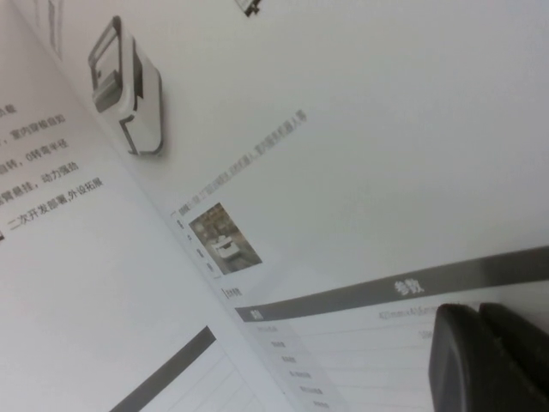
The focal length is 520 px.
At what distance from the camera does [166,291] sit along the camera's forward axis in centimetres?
22.9

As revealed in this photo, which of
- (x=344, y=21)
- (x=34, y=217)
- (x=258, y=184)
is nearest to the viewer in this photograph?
(x=344, y=21)

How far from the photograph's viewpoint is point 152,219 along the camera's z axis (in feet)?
0.785

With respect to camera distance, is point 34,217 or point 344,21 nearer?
point 344,21

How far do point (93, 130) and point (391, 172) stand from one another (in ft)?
0.527

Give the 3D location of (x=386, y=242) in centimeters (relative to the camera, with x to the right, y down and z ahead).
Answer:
(3.0, 0.8, 13.3)

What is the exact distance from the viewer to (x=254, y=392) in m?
0.237

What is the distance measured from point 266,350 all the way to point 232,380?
0.021m

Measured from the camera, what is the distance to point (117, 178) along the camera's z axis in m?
0.236

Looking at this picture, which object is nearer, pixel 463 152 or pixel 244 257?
pixel 463 152

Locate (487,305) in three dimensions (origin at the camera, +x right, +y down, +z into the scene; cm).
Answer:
(4.6, 2.0, 11.1)

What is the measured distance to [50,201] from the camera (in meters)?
0.212

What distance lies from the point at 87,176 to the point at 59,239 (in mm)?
32

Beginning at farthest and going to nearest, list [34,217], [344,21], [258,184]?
1. [34,217]
2. [258,184]
3. [344,21]

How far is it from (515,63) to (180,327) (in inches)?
6.44

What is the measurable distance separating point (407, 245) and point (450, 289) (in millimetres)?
14

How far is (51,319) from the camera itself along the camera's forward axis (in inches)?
7.79

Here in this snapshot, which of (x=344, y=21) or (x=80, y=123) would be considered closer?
(x=344, y=21)

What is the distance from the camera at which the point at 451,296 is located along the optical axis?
0.416ft

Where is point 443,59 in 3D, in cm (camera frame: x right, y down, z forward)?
(4.8, -4.3, 14.5)

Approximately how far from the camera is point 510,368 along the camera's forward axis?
0.084 m

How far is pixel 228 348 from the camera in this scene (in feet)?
0.780

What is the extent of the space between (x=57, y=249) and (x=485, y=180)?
0.521 feet
